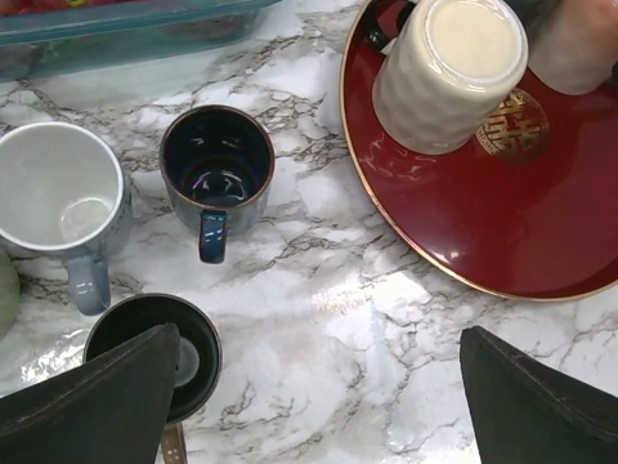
<question>Which way could the cream mug at pixel (457, 57) slide in the image and risk hitting the brown mug at pixel (139, 313), left or right?</question>
<answer>Left.</answer>
<question>If someone behind the camera can't find the light blue mug at pixel (50, 186), should I say check to the right or left of the dark blue mug at pixel (216, 160)?</question>
<answer>Left.</answer>
<question>If you cut the photo vertically between the cream mug at pixel (457, 57) and the light blue mug at pixel (50, 186), would the light blue mug at pixel (50, 186) be on the left-hand piece?</question>
<answer>Yes.</answer>
<question>Which side edge of the image is the dark blue mug at pixel (216, 160) close to, left or right?</question>
<answer>Left.</answer>
